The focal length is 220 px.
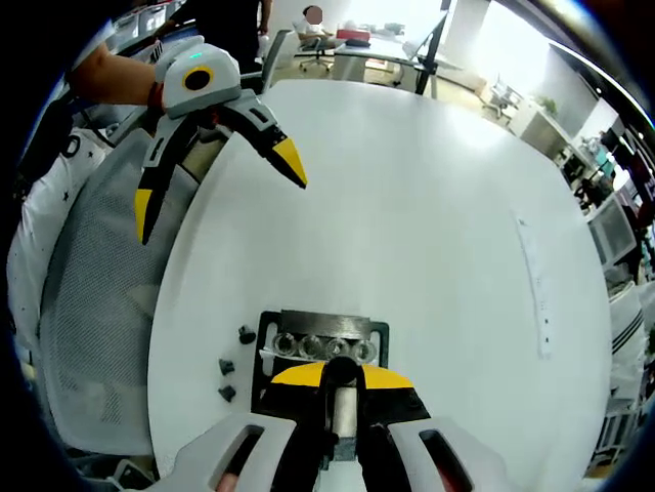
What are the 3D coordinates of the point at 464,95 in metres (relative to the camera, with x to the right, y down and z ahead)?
(2.323, -3.033, 2.633)

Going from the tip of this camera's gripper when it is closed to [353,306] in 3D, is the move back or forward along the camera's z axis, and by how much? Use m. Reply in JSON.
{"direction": "forward", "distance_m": 0.109}

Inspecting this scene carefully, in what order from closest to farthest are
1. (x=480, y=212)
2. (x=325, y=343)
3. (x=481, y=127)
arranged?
(x=325, y=343)
(x=480, y=212)
(x=481, y=127)

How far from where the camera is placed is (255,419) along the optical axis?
0.052 metres

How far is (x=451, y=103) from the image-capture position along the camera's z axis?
2.294 meters

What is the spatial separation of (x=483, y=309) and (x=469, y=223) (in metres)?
0.138

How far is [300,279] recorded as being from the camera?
0.795 feet

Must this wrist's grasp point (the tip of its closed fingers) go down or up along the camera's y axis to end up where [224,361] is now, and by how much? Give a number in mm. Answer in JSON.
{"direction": "down", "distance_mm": 44}

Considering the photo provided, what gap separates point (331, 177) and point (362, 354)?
249 mm

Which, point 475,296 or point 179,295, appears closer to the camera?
point 179,295

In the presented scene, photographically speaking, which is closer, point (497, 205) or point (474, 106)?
point (497, 205)

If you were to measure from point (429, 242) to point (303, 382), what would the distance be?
9.95 inches

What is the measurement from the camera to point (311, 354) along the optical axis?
0.164 metres

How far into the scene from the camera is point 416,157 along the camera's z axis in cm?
35.5

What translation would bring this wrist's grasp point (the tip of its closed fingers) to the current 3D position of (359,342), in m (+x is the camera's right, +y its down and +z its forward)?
(0.014, 0.007, 0.047)

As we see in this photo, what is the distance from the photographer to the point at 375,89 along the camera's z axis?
49.3 centimetres

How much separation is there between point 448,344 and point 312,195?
10.43 inches

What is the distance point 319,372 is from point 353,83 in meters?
0.722

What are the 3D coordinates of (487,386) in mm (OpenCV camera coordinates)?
(197, 167, 199)

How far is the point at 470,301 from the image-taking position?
24.7 cm

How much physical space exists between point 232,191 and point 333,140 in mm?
198

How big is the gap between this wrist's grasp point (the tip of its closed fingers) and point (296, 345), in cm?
5.7

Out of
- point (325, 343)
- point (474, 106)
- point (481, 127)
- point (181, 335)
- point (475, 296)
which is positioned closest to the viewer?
point (325, 343)

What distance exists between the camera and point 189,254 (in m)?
0.241

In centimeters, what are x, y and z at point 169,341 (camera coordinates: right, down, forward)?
(-20.7, 10.0, 19.3)

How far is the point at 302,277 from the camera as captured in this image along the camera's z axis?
243 millimetres

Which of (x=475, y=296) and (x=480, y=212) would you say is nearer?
(x=475, y=296)
